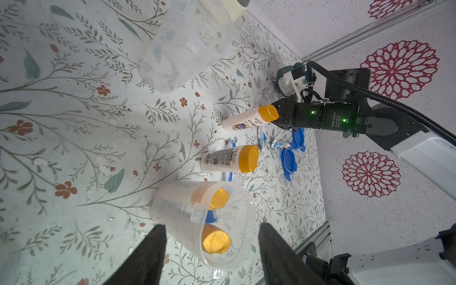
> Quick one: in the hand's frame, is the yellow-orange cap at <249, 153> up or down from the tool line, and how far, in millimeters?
Down 31 mm.
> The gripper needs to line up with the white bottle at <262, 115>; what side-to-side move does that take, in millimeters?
Right 80 mm.
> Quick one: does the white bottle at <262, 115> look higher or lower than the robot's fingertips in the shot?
Higher.
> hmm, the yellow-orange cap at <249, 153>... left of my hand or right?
Right.
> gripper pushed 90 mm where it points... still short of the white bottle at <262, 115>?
Yep.
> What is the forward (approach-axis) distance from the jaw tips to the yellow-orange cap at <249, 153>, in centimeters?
13.5 cm.
